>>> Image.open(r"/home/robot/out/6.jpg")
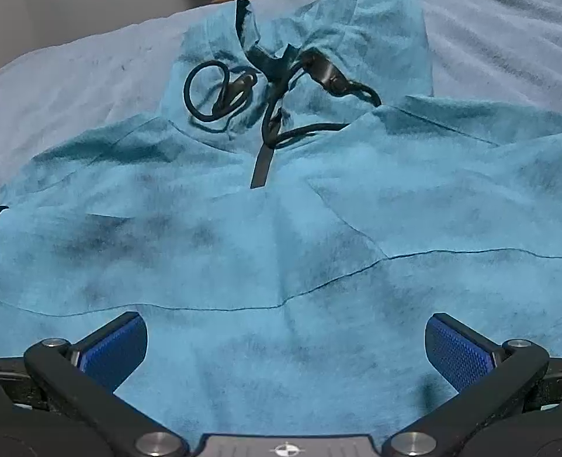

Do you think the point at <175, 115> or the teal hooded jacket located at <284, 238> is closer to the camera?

teal hooded jacket located at <284, 238>

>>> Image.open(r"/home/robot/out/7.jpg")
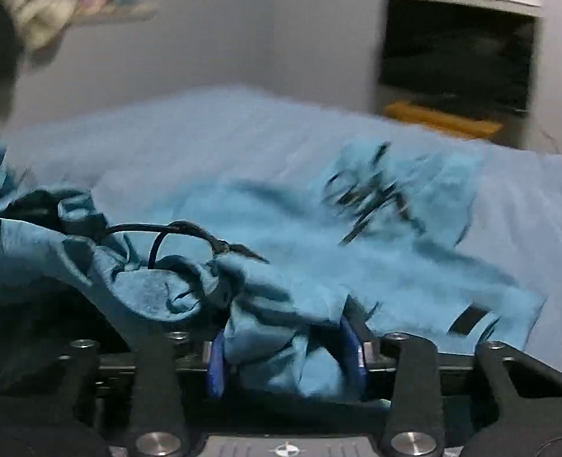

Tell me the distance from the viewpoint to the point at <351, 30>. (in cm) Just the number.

224.4

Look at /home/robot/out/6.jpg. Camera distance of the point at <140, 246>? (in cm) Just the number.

27.9

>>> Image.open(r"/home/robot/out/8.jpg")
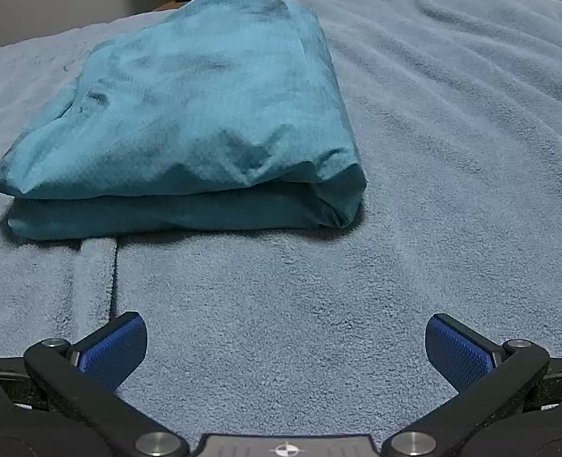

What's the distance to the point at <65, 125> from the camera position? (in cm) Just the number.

33.3

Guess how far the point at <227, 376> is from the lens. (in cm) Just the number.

22.4

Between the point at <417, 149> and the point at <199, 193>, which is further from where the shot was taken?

point at <417, 149>

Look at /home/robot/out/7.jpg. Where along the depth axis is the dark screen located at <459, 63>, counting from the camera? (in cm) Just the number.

181.9

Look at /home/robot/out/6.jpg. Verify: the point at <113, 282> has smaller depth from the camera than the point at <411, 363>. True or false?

False.

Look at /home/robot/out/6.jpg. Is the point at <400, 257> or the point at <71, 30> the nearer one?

point at <400, 257>

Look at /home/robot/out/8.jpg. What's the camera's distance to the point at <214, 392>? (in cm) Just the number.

21.6

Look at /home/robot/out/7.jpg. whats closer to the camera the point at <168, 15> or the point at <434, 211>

point at <434, 211>

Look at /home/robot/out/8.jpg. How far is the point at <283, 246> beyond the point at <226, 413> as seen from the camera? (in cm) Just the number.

10.3

